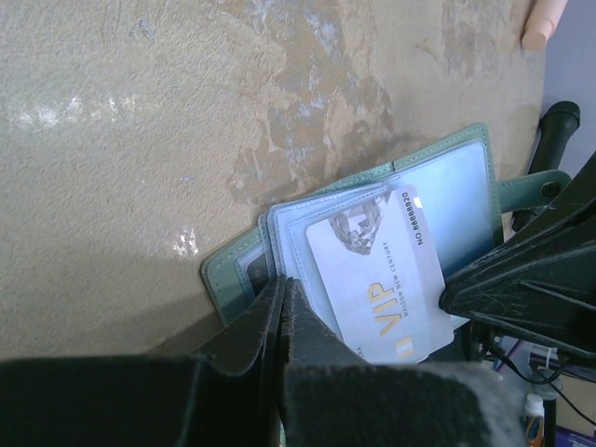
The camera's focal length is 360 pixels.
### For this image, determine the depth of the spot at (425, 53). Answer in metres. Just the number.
0.241

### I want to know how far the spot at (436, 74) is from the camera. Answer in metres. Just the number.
0.257

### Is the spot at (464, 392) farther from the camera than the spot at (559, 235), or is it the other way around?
spot at (559, 235)

